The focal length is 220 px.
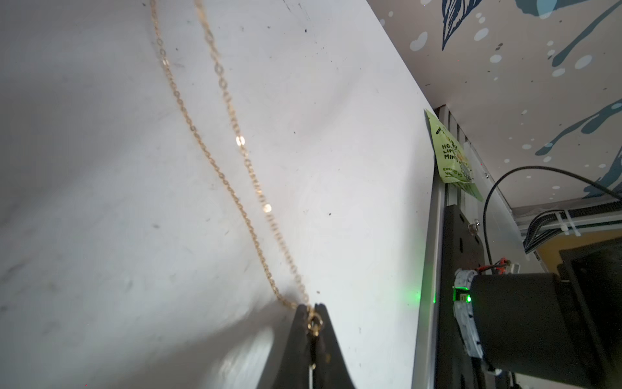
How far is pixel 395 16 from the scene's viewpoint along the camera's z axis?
325 millimetres

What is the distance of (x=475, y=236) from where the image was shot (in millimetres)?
244

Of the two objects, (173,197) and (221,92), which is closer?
(173,197)

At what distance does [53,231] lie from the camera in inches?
2.38

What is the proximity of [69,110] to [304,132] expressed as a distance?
0.099m

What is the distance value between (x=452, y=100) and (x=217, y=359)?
44.0cm

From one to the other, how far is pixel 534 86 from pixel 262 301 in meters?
0.436

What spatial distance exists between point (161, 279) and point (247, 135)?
0.067 m

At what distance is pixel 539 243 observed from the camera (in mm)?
424

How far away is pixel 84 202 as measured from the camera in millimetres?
66

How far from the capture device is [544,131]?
1.112ft

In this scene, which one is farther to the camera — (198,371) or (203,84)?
(203,84)

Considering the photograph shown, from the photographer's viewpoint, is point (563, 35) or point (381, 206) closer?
point (381, 206)

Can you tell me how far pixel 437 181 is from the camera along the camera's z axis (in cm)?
25.2

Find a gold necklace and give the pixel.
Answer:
(240,140)

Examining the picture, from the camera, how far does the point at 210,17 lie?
0.115 metres

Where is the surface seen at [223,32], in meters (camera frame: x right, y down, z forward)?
(-0.046, -0.079, 0.118)

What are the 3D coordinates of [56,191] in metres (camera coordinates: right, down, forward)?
(-0.073, 0.000, 0.063)
